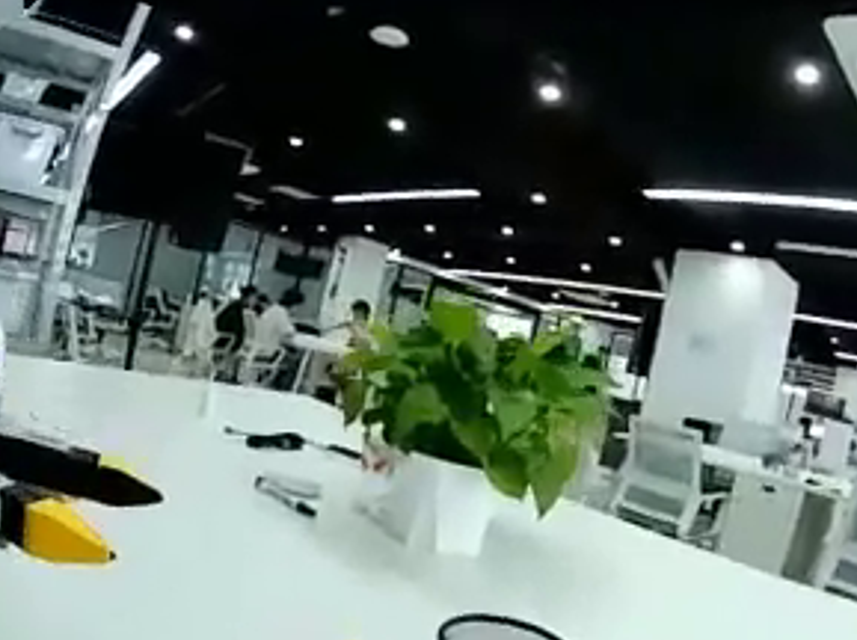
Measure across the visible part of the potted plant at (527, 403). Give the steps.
True size ~ 31.0 cm
Edges: (387, 449), (604, 378)
Size in pixels = sqrt((604 - 387)**2 + (449 - 378)**2) = 228 px
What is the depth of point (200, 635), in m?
0.439
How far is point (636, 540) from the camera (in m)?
1.118
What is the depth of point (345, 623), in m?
0.543
